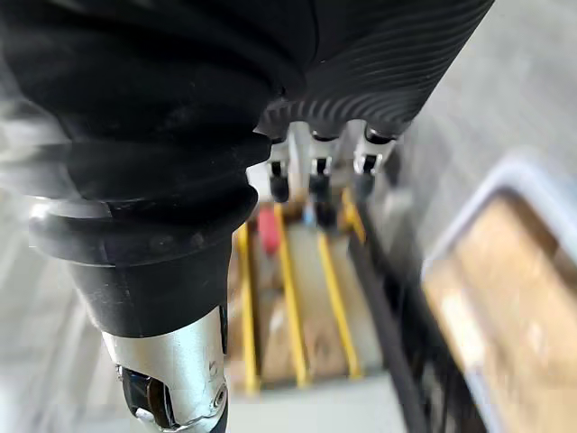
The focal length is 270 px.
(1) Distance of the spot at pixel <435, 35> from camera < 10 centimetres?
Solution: yes
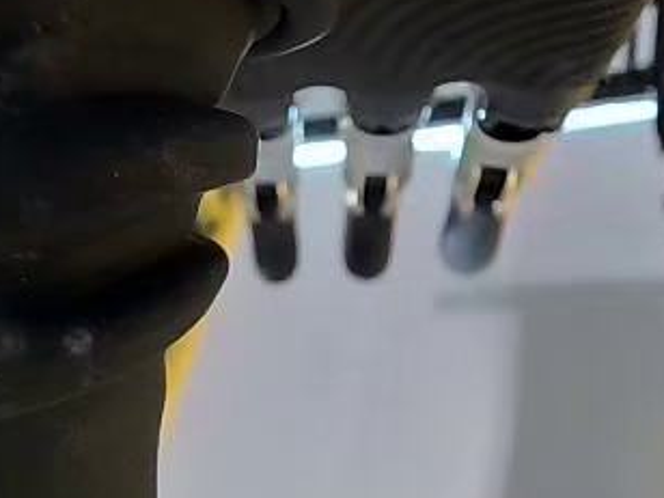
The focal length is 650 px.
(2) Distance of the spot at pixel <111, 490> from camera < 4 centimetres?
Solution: no
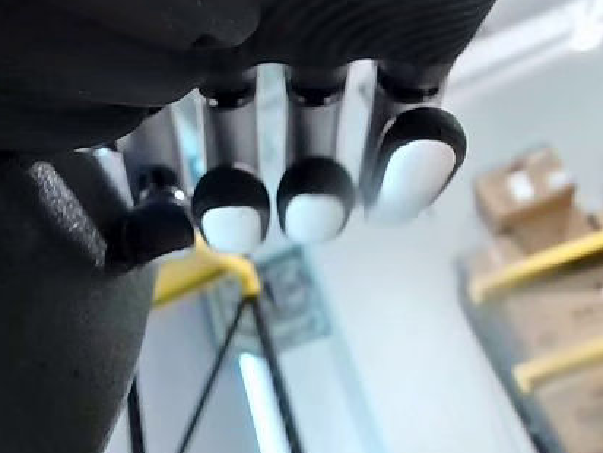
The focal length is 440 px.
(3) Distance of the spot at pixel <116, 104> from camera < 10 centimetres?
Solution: yes
